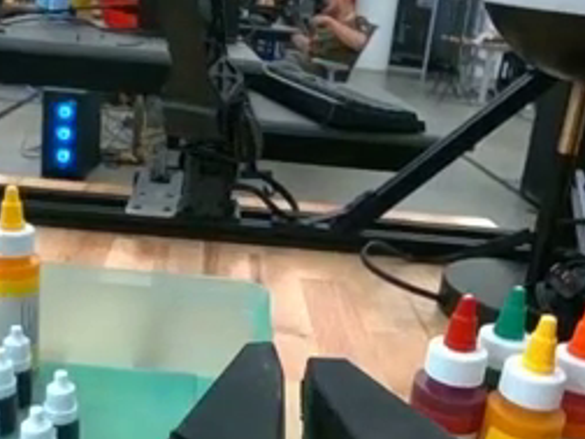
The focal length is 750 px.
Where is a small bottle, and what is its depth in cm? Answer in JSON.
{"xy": [521, 423], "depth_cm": 35.7}
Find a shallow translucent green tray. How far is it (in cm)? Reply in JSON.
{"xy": [145, 333], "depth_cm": 58.8}
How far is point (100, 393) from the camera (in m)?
0.552
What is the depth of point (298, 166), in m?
1.862
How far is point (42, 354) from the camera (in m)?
0.582
